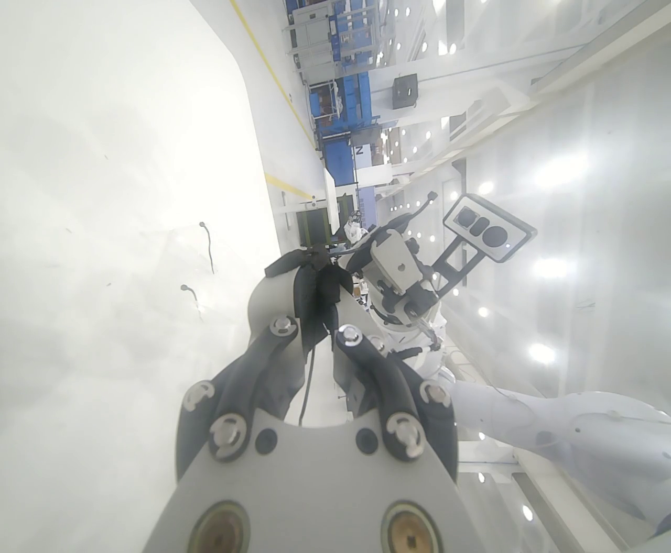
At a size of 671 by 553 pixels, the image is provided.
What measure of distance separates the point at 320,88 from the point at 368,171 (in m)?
2.024

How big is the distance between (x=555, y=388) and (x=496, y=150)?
174.82 inches

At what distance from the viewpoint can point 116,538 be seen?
0.591 feet

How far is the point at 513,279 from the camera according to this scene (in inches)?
171.67

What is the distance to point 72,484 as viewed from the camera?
0.518ft

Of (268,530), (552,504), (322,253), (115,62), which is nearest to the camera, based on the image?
(268,530)

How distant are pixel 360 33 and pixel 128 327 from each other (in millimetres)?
6090

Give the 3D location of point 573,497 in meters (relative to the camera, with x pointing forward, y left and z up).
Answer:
(3.139, -3.377, -3.003)

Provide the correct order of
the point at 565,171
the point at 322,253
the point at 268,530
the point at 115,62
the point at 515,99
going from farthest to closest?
1. the point at 515,99
2. the point at 565,171
3. the point at 115,62
4. the point at 322,253
5. the point at 268,530

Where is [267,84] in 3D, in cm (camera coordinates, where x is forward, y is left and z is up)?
(283.8, 66.8, 231.3)

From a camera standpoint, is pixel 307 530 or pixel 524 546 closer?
pixel 307 530

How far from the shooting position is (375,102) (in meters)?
5.065

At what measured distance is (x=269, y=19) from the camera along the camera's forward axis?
314.3cm

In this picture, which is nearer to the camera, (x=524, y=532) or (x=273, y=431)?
(x=273, y=431)

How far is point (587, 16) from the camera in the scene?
3241mm

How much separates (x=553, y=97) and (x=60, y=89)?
6.004 meters

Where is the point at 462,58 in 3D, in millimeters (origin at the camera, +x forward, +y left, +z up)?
(4340, -2598, 4006)

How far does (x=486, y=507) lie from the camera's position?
12.132 feet

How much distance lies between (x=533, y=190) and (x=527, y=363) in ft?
9.946

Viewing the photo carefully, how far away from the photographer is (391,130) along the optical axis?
6.019 meters

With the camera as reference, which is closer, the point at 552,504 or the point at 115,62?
the point at 115,62

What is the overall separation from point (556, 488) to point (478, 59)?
694.9 cm

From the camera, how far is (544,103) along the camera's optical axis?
12.722 ft
